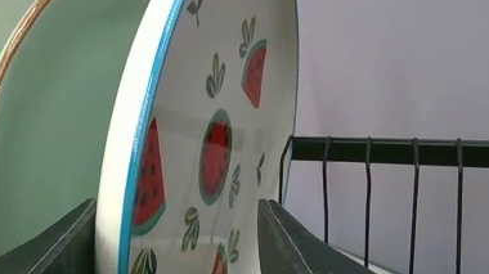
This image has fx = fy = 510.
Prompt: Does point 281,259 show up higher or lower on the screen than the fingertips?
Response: Lower.

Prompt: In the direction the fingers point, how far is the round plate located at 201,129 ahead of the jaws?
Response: 4.7 cm forward.

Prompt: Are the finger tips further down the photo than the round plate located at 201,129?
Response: Yes.

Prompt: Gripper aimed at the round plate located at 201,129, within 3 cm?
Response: yes

